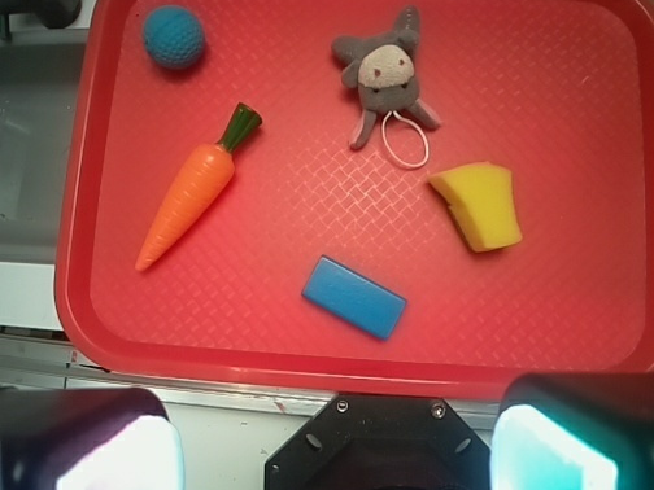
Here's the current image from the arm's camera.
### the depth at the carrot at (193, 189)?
~269 millimetres.

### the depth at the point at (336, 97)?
~297 millimetres.

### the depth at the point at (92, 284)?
~286 millimetres.

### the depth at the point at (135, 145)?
~298 millimetres.

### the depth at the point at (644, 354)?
~264 millimetres.

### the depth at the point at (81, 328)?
~271 millimetres.

